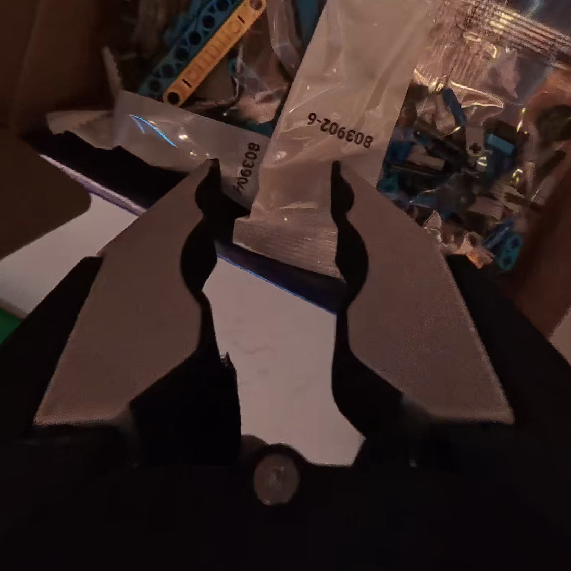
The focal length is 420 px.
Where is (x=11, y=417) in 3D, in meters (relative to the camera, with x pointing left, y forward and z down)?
(0.040, 0.066, 0.018)

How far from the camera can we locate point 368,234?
0.329 feet

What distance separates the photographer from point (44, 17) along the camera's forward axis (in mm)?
141

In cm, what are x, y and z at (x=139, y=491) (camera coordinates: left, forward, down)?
(1.7, 5.6, 2.4)

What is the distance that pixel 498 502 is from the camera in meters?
0.056

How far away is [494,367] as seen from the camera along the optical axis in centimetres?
7.4

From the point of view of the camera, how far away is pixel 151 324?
0.079 metres

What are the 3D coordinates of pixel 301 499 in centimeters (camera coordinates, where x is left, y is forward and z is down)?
(-0.2, 5.6, 2.5)

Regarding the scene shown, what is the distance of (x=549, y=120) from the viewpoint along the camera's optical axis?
6.70 inches

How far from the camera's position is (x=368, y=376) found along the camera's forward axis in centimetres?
7.4

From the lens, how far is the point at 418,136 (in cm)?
16.7

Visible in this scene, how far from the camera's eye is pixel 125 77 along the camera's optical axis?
157mm
